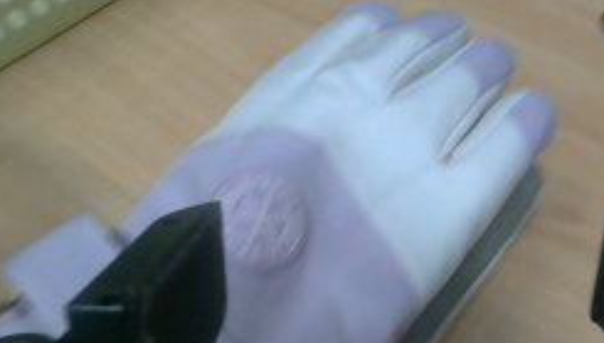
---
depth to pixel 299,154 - 0.169m
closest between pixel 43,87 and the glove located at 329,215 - the glove located at 329,215
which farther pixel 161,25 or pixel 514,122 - pixel 161,25
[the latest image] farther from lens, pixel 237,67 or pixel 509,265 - pixel 237,67
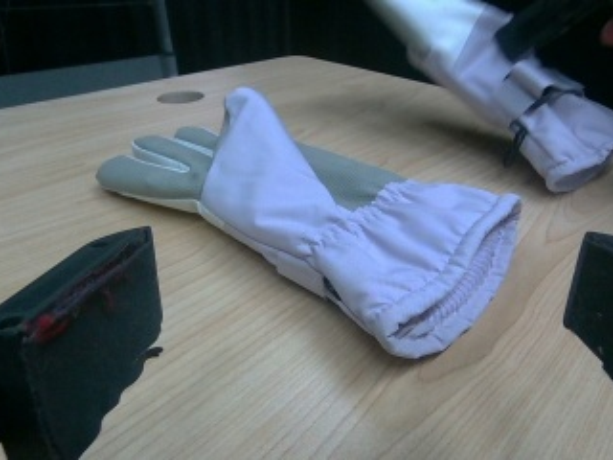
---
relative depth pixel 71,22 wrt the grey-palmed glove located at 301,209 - 0.759m
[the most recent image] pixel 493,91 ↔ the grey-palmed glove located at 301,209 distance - 0.186m
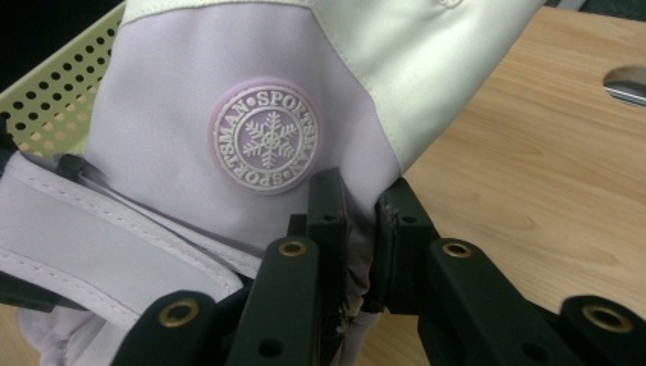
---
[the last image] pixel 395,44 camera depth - 0.089m
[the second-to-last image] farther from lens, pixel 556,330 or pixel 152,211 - pixel 152,211
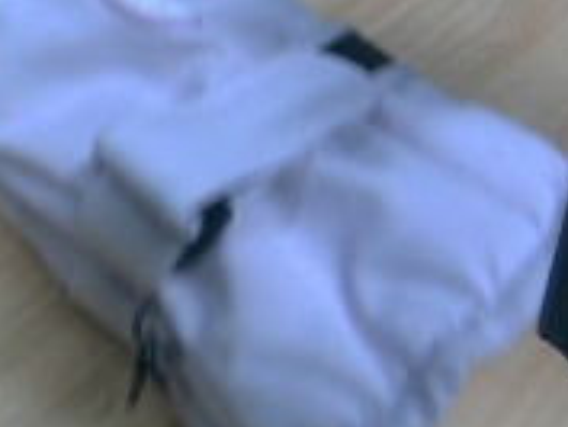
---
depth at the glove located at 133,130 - 0.139m
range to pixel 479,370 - 0.218m
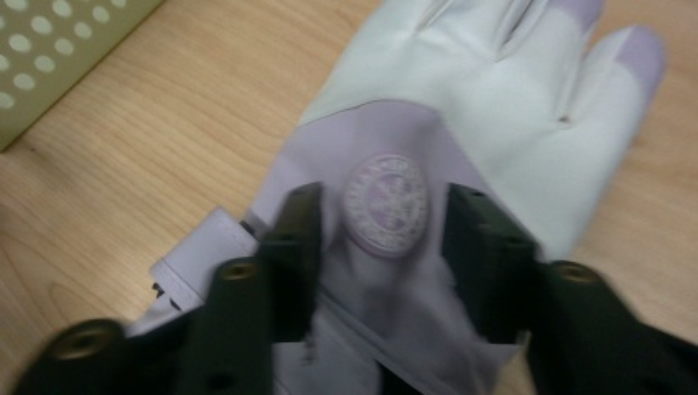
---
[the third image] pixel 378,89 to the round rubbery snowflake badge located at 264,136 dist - 0.034m
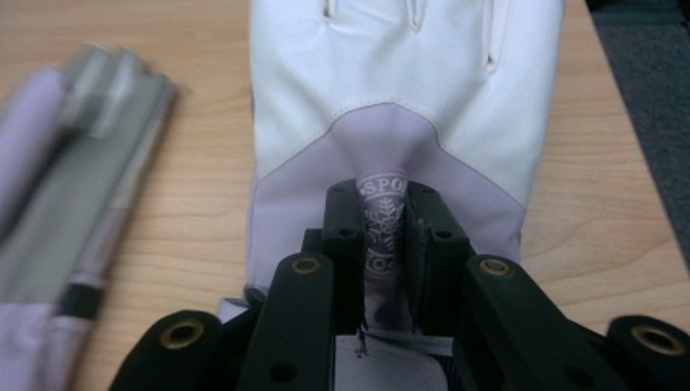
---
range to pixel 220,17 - 0.290m
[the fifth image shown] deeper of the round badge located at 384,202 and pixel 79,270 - pixel 79,270
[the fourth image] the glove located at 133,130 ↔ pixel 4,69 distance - 0.044m
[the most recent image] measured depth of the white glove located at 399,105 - 0.083m
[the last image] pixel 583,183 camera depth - 0.185m
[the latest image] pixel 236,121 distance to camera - 0.234m
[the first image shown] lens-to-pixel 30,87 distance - 0.314m
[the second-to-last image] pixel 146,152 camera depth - 0.205m
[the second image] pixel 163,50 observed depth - 1.076m
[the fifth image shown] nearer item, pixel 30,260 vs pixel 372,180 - pixel 372,180
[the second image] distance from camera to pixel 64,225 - 0.245m
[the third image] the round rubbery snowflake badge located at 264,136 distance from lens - 0.090m
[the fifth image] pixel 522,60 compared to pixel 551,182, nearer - pixel 551,182
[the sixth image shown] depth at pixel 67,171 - 0.194m
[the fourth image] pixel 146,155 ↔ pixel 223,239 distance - 0.023m
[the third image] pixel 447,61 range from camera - 0.087m
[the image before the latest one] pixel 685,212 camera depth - 0.165m
